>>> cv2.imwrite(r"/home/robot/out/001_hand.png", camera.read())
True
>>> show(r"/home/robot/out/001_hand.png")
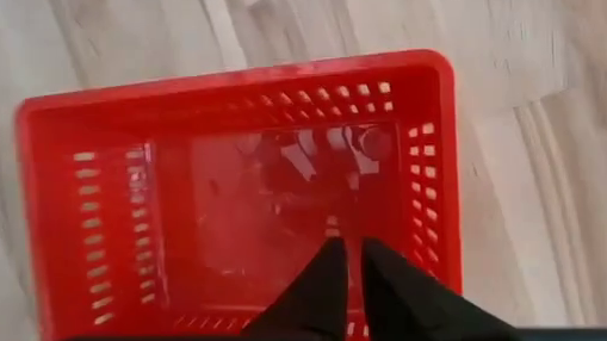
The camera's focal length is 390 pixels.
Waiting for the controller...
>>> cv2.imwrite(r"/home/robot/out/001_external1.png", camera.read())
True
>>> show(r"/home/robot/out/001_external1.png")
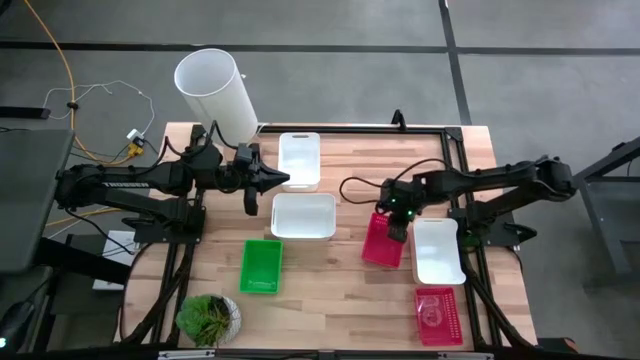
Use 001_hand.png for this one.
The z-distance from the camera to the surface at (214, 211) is 19.7 centimetres.
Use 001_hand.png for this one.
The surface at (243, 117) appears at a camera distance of 16.6 centimetres.
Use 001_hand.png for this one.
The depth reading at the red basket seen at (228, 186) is 19.4 centimetres.
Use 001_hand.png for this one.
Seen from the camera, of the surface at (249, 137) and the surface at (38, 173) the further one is the surface at (249, 137).
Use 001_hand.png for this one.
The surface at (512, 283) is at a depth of 16.6 centimetres.
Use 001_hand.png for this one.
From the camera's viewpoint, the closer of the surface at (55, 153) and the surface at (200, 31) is the surface at (55, 153).
